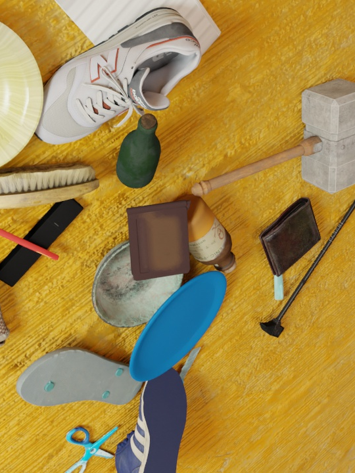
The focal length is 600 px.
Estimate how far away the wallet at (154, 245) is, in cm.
87.2
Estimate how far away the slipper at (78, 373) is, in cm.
96.4
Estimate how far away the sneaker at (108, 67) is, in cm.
72.6
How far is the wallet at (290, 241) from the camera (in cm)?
107.1
